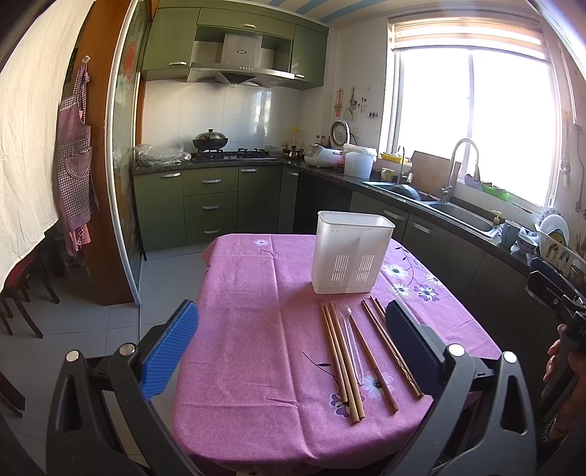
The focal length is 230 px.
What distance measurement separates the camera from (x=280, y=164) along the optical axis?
192.8 cm

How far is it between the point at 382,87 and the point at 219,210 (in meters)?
1.754

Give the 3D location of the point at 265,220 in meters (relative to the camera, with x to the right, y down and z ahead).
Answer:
(-0.244, -0.184, 2.118)

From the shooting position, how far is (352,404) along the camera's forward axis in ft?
0.757

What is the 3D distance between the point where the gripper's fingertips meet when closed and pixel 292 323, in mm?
267

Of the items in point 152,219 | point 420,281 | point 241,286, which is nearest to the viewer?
point 241,286

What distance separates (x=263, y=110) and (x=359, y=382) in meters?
2.519

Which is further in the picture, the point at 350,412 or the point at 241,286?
the point at 241,286

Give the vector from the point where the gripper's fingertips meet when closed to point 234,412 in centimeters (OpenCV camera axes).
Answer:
(-7.0, 17.9, 8.2)

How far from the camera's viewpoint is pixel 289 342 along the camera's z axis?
13.09 inches

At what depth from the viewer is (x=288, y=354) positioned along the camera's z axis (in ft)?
1.020

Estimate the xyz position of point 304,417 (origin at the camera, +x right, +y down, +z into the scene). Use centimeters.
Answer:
(1.7, 22.2, 21.6)

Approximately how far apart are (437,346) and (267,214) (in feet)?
6.809

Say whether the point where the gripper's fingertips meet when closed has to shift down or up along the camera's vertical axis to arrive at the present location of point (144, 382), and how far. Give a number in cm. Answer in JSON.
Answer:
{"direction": "down", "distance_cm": 1.8}

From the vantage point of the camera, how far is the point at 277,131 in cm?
232.9

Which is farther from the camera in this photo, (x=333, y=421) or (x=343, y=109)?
(x=343, y=109)

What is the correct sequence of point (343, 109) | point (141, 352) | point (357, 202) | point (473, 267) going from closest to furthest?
point (141, 352) < point (473, 267) < point (357, 202) < point (343, 109)

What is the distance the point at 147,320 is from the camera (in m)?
1.125

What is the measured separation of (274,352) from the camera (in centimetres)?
31.4

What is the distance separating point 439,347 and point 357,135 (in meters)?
2.083

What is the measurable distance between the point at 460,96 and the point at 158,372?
190.4 cm

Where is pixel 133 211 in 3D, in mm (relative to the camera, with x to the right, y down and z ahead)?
(-1241, -227, 1446)

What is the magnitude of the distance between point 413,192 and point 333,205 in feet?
1.733

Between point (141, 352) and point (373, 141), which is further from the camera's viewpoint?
point (373, 141)

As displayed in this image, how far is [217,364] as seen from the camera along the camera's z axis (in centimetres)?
27.7

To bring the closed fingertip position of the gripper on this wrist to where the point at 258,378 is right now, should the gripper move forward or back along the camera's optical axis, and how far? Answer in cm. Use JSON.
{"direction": "forward", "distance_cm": 13.6}

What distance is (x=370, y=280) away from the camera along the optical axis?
449 millimetres
